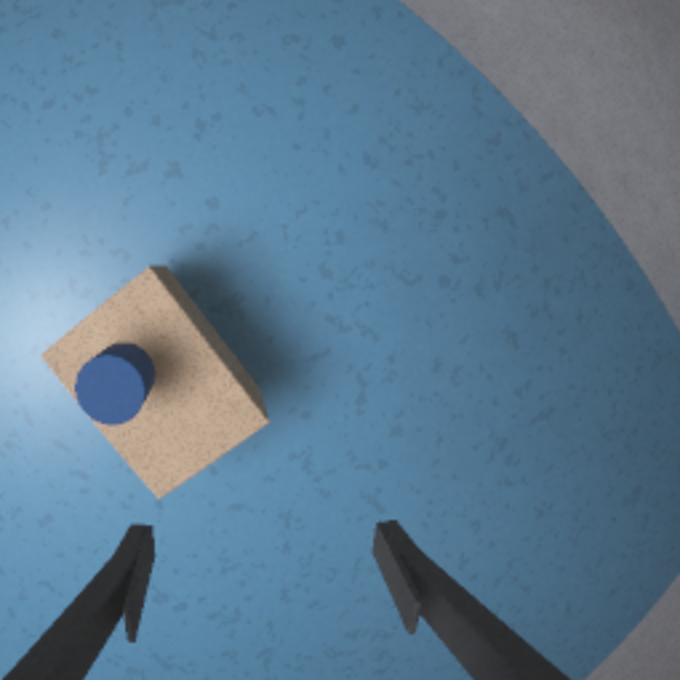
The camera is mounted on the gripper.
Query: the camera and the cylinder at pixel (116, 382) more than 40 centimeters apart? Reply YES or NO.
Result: NO
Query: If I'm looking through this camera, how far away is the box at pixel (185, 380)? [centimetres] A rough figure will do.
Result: 24 centimeters, roughly.
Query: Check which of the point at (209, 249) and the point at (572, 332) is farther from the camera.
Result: The point at (572, 332) sits farther back.
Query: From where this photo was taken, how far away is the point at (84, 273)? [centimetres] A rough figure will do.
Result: Depth: 29 centimeters.
